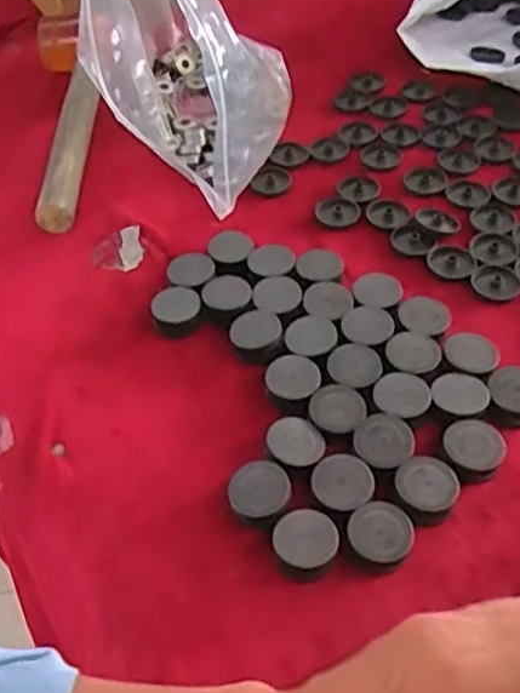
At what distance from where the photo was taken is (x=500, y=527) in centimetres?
41.3

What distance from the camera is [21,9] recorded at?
0.859 metres

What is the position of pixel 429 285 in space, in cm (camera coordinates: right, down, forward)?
(11.6, -4.2, 52.3)

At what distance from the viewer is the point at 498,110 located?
0.658 m

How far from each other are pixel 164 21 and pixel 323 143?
0.199 metres

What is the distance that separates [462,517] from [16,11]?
0.773m

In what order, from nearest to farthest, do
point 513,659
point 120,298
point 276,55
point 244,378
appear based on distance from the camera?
point 513,659 → point 244,378 → point 120,298 → point 276,55

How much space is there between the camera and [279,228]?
57.3 cm

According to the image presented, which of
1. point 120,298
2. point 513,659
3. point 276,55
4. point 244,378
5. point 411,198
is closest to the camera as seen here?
point 513,659

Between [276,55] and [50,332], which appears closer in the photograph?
[50,332]

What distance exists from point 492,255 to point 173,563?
0.307 metres

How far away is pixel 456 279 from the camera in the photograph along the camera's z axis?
52.8cm

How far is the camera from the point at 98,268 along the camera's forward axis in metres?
0.561

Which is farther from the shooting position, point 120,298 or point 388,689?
point 120,298

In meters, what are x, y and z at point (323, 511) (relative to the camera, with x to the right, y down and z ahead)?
(0.033, 0.087, 0.410)

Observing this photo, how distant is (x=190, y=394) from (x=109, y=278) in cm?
13.3

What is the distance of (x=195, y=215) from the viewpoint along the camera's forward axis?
24.31 inches

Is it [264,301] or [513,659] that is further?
[264,301]

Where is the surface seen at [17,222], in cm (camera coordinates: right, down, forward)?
(-19.8, -10.1, 61.6)

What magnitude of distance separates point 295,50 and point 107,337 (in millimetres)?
400

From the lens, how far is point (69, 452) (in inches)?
17.96

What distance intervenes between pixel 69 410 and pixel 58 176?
225 mm

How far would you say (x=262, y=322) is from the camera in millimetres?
495
